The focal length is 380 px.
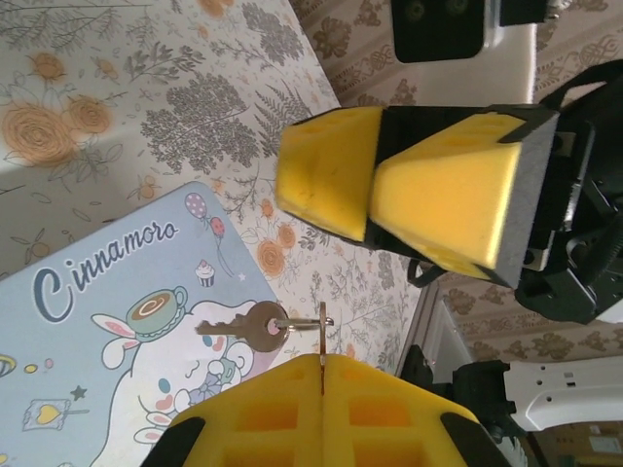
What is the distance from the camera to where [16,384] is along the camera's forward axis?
5.66 inches

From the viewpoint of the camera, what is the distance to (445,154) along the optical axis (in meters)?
0.096

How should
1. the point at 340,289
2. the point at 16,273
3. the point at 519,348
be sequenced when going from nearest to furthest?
the point at 16,273 → the point at 340,289 → the point at 519,348

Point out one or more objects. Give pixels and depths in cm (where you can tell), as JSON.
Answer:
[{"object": "key ring", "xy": [303, 321]}, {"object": "tin", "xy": [78, 341], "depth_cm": 16.4}]

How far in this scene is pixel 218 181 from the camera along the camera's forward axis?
0.367 m

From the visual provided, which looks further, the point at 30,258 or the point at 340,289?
the point at 340,289

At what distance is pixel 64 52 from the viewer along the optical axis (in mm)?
278

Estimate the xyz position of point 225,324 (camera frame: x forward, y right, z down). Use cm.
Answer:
(23.1, -5.5, 5.5)

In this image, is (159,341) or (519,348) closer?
(159,341)

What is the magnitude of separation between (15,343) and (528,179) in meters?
0.191

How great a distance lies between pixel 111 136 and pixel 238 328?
18.0 centimetres

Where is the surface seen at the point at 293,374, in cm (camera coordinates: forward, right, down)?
(8.1, -0.5, 3.0)

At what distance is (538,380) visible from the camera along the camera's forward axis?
0.418 m

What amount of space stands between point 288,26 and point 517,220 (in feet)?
1.882

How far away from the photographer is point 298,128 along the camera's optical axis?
0.460 feet

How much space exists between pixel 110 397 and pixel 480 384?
0.429 meters

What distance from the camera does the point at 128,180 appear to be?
0.951 feet

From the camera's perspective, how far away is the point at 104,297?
0.178 metres
